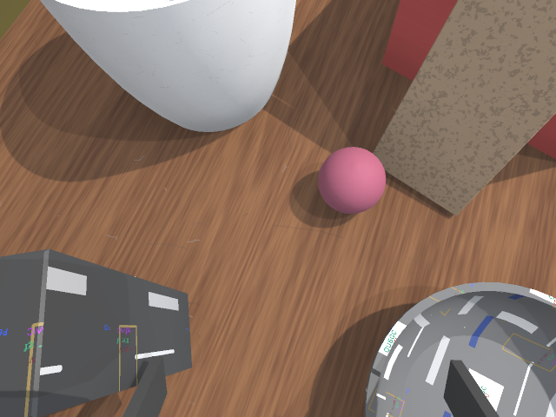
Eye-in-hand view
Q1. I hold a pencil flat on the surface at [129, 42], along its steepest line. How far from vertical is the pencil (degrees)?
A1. ~1°

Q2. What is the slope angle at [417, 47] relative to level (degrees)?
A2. ~90°

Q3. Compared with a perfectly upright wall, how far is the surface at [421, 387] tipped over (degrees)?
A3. ~90°

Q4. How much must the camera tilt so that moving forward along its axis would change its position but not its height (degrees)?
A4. ~70°

